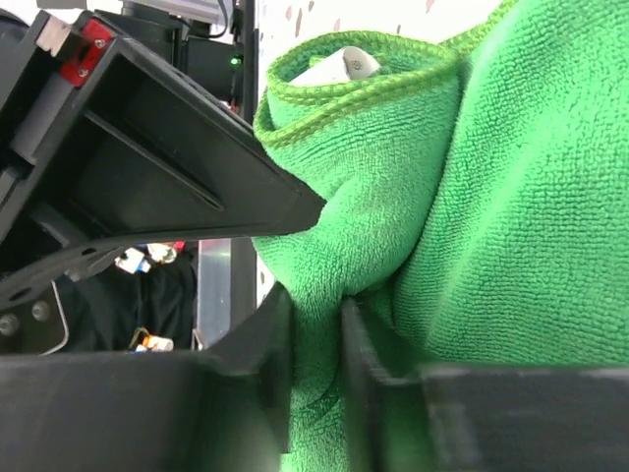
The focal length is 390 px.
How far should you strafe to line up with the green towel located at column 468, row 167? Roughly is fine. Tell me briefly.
Around 38 millimeters right.
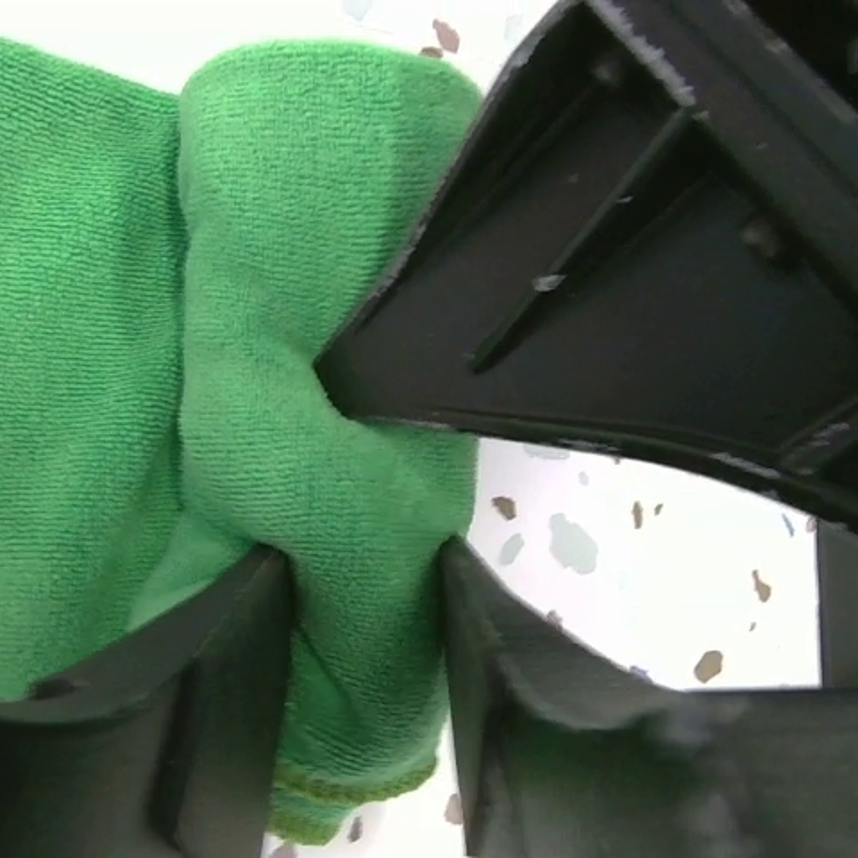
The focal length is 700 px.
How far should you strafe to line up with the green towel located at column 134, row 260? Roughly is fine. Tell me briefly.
Around 47 millimeters left.
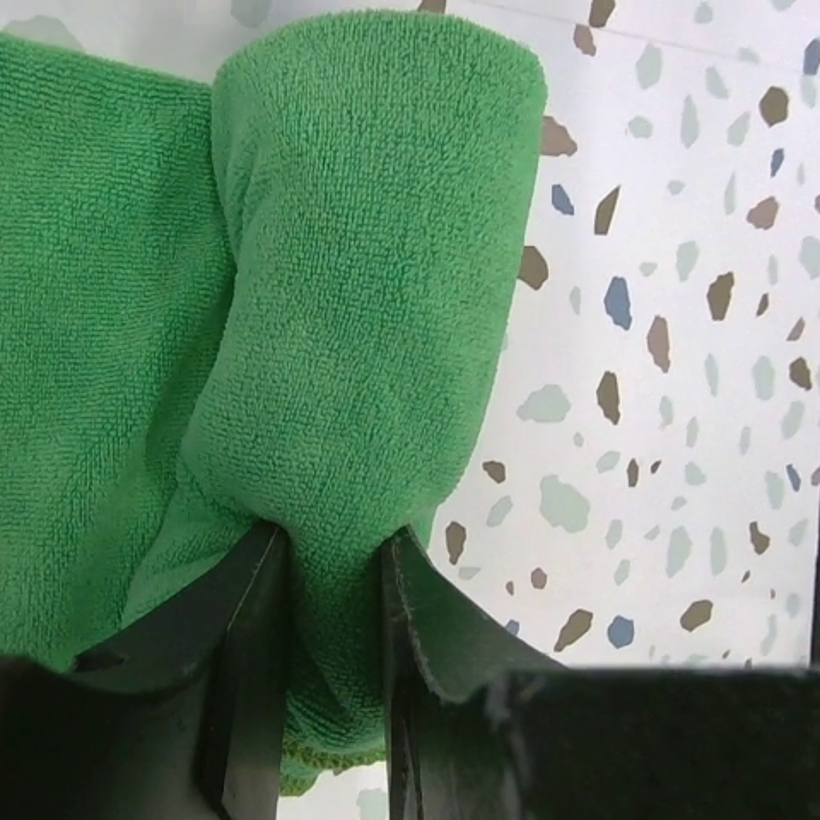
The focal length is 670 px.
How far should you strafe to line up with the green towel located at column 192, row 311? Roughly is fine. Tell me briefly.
Around 31 millimeters left.
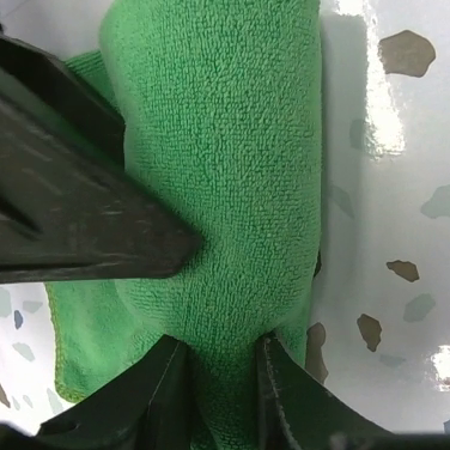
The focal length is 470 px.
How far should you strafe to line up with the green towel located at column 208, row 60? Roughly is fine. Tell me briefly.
Around 2 millimeters left.
